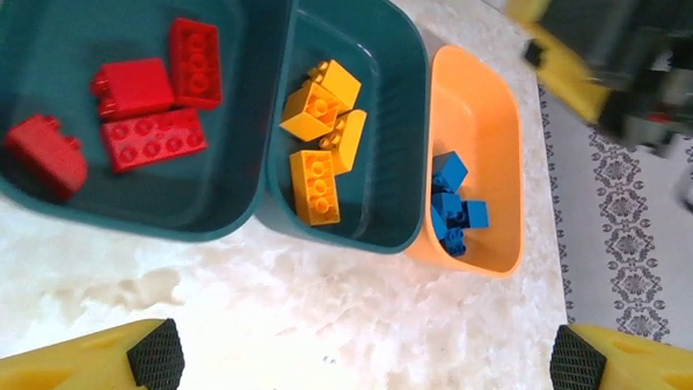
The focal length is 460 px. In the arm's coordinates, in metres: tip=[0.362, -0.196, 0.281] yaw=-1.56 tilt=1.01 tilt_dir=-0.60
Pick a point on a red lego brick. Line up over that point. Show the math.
Red lego brick: at (50, 156)
Spot straight below the gripper: (77, 328)
Gap right in the picture ≈ -0.038 m
Gap up in the picture ≈ 0.095 m
Picture right, in the arm's axes = (cos(yaw), sin(yaw)) = (cos(-1.56), sin(-1.56)) = (0.011, -1.000)
Picture up, in the arm's axes = (-sin(yaw), cos(yaw)) = (1.000, 0.011)
Move = gap right × picture right + gap up × picture up = -0.038 × (0.011, -1.000) + 0.095 × (1.000, 0.011) = (0.095, 0.039) m
New position = tip + move = (0.362, -0.196) + (0.095, 0.039) = (0.457, -0.157) m
Distance to move = √(0.095² + 0.039²) = 0.103 m
Lined up before moving (within 0.02 m)? 0.103 ≥ 0.02, so no
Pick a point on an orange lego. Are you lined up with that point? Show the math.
Orange lego: at (313, 173)
Spot straight below the gripper: (77, 328)
Gap right in the picture ≈ 0.149 m
Gap up in the picture ≈ 0.127 m
Picture right, in the arm's axes = (cos(yaw), sin(yaw)) = (cos(-1.56), sin(-1.56)) = (0.011, -1.000)
Picture up, in the arm's axes = (-sin(yaw), cos(yaw)) = (1.000, 0.011)
Move = gap right × picture right + gap up × picture up = 0.149 × (0.011, -1.000) + 0.127 × (1.000, 0.011) = (0.129, -0.148) m
New position = tip + move = (0.362, -0.196) + (0.129, -0.148) = (0.491, -0.344) m
Distance to move = √(0.129² + (-0.148)²) = 0.196 m
Lined up (within 0.02 m)? 0.196 ≥ 0.02, so no
